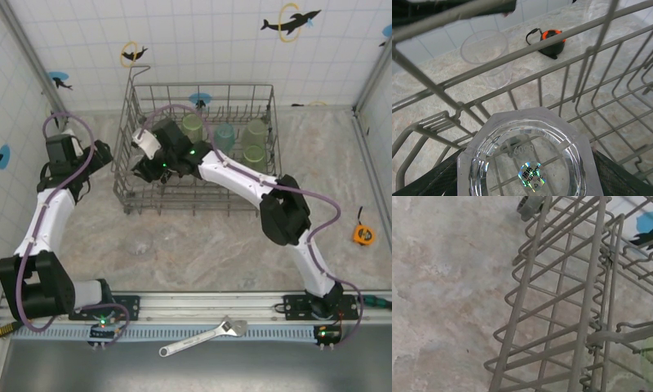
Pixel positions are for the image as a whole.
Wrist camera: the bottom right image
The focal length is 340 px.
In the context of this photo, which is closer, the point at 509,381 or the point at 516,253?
the point at 509,381

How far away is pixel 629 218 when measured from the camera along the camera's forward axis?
0.540m

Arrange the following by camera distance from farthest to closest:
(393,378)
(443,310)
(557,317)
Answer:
(557,317), (443,310), (393,378)

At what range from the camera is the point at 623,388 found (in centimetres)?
41.1

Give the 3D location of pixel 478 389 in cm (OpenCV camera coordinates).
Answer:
(-4.1, 8.9, 30.9)

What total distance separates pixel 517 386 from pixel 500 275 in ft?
0.398

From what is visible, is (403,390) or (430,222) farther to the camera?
(430,222)

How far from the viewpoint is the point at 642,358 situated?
37.6 centimetres

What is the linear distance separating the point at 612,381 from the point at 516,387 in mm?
137

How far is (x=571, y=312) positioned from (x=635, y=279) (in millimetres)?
149

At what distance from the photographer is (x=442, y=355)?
11.86 inches

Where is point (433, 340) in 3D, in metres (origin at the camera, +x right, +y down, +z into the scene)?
(-0.082, 0.043, 0.302)

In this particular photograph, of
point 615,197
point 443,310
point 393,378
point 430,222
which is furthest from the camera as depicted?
point 615,197

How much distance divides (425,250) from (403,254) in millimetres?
25

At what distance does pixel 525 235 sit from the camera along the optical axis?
420 mm

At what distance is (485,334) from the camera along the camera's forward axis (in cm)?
33.5

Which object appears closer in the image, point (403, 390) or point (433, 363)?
point (403, 390)

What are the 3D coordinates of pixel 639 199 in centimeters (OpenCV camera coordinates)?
(16.5, -13.5, 50.9)

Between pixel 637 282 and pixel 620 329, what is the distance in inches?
3.62

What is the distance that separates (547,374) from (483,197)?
22.0 cm

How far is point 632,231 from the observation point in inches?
22.06

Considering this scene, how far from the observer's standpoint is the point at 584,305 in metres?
0.189

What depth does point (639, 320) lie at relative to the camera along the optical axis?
1.568 ft
